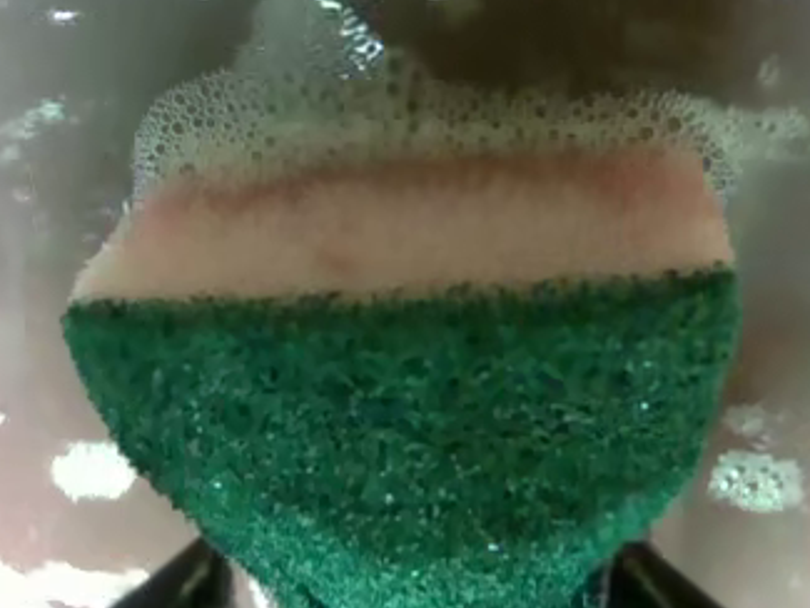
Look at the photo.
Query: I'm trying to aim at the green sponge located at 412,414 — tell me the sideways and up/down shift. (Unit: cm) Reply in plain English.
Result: 0.0 centimetres left and 3.4 centimetres up should do it.
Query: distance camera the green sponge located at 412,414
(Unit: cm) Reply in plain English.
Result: The green sponge located at 412,414 sits about 6.6 centimetres away.
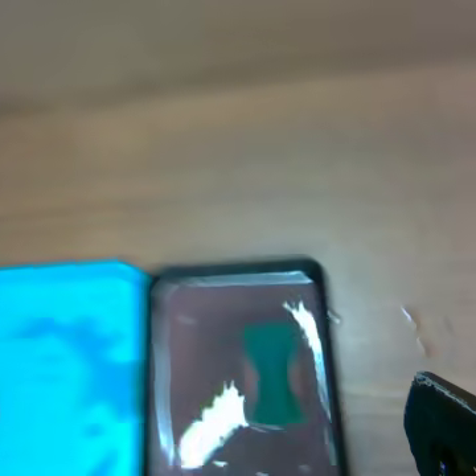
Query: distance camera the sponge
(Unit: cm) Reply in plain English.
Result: The sponge sits about 43.8 centimetres away.
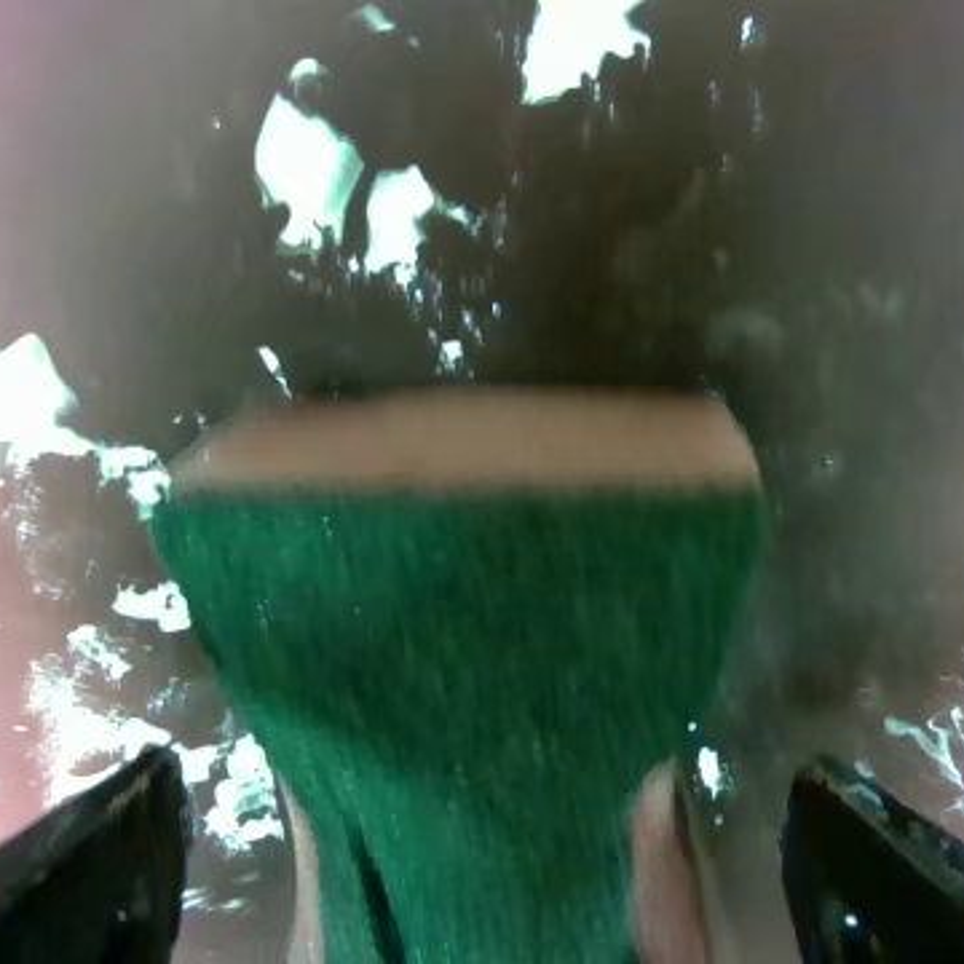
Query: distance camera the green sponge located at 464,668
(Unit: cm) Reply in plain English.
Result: The green sponge located at 464,668 sits about 8.1 centimetres away.
